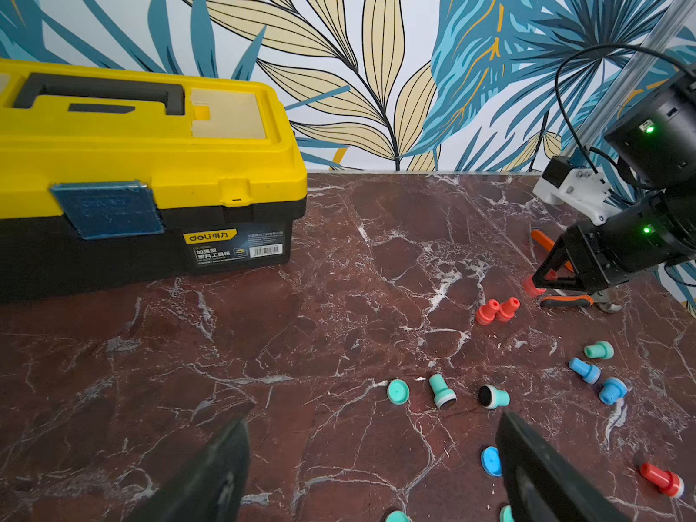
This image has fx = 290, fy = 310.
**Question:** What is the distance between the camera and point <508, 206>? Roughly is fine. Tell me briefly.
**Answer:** The depth of point <508, 206> is 26 in.

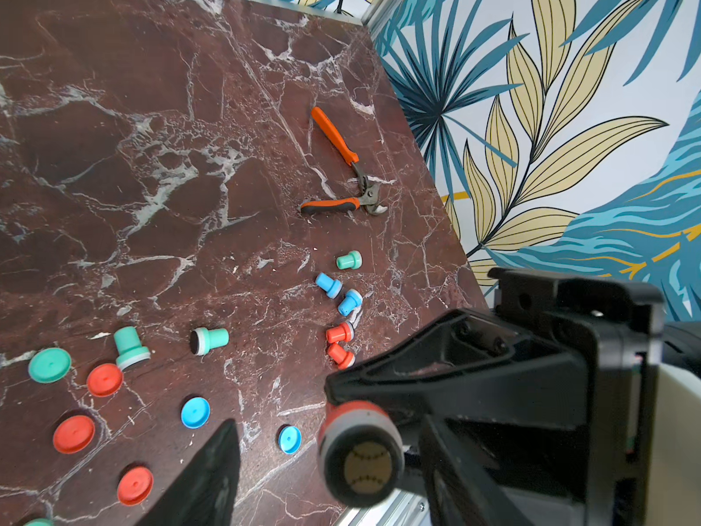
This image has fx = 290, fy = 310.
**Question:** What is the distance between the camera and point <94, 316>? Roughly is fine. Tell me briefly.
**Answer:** The depth of point <94, 316> is 10 in.

